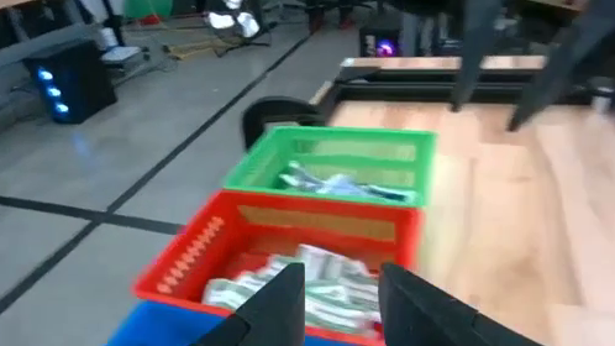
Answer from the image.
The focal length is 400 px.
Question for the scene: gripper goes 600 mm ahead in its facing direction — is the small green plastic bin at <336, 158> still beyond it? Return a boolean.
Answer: false
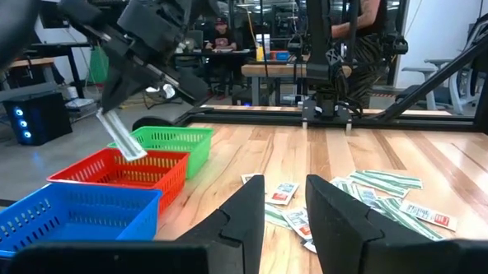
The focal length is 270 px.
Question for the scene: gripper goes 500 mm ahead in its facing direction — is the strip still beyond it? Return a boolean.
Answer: false
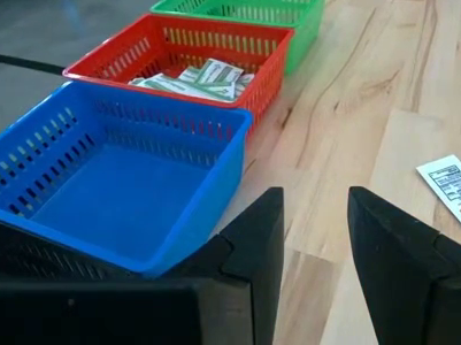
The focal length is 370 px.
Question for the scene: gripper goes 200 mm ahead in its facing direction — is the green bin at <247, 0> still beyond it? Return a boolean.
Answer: true
